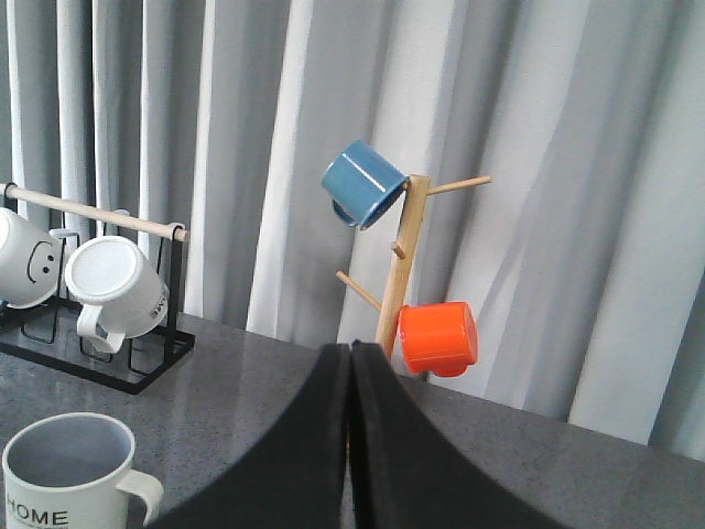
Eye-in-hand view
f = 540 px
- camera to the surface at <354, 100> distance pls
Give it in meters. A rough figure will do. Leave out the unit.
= 0.69
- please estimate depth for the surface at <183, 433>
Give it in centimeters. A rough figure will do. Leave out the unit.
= 56
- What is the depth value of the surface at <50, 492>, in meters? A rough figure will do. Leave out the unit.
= 0.34
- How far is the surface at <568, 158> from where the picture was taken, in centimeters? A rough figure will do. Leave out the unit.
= 61
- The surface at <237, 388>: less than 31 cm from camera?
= nope
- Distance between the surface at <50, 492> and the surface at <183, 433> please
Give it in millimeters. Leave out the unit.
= 223
